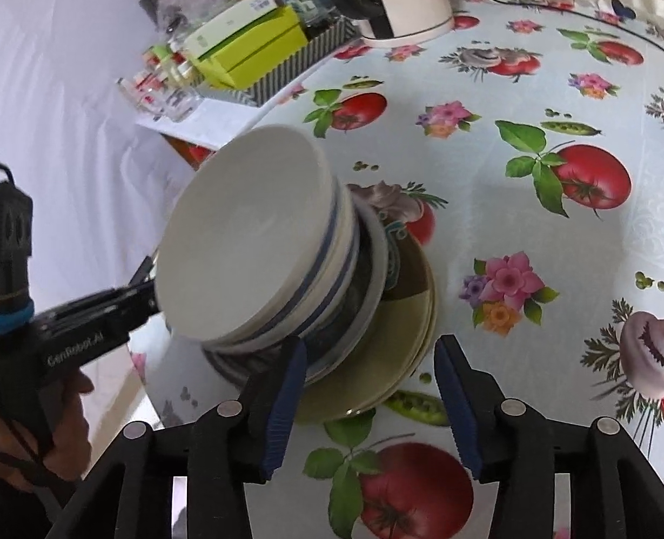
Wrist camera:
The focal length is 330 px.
Q1. Out of pixel (333, 204) and pixel (322, 442), which one is the farther away?
(a) pixel (322, 442)
(b) pixel (333, 204)
A1. a

Q2. Pixel (333, 204) to pixel (159, 342), how far?
(a) 0.26 meters
(b) 0.12 meters
A2. a

Q3. In this picture, how far from the camera is pixel (435, 428)?
(a) 0.16 meters
(b) 0.32 meters
(c) 0.09 meters
A3. a

Q4. Is the camera more than 0.9 meters away from pixel (244, 125)?
(a) No
(b) Yes
A4. a

Q5. What's nearer the camera in this picture, pixel (241, 188) or pixel (497, 261)?
(a) pixel (497, 261)
(b) pixel (241, 188)
A5. b

